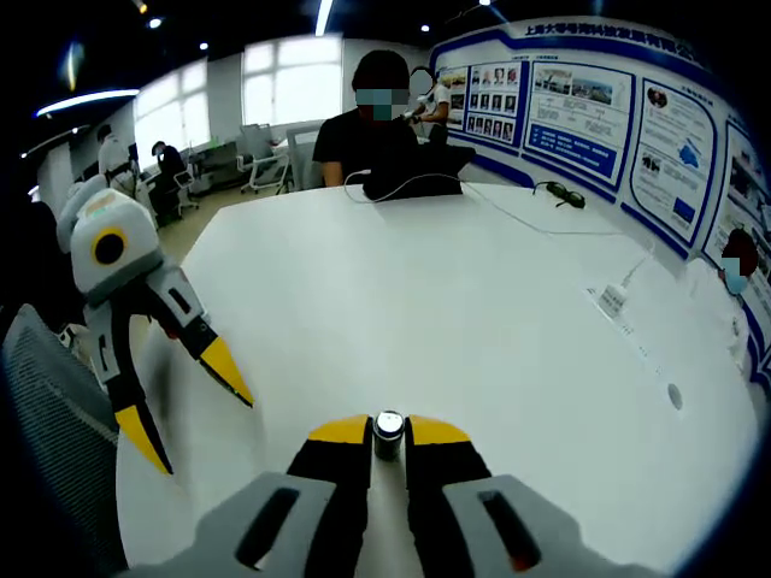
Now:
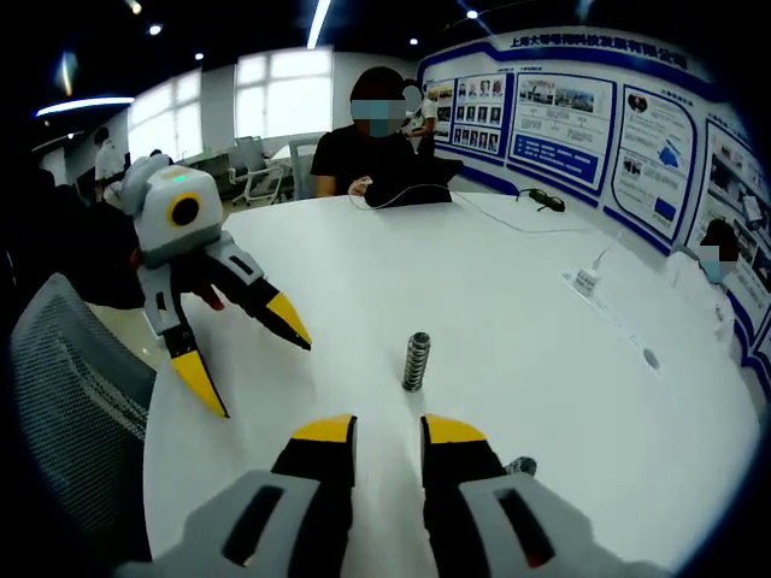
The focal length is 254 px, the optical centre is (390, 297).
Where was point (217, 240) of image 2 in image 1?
[158, 267]
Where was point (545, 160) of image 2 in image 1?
[561, 152]
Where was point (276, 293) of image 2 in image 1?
[214, 337]
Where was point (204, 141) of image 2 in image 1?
[211, 130]
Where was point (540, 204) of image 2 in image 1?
[558, 198]
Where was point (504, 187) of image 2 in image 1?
[519, 178]
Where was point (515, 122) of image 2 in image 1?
[530, 111]
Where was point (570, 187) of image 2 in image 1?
[587, 180]
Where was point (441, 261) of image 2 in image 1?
[444, 271]
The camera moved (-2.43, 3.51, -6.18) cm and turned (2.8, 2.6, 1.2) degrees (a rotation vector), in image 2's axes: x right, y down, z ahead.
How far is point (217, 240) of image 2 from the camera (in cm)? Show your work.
Match in image 1: (158, 267)
Lens distortion: too large to triangulate
Estimated depth ≈ 17.6 cm
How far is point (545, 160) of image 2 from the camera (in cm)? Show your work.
Match in image 1: (561, 152)
Lens distortion: too large to triangulate
Estimated depth ≈ 184.4 cm
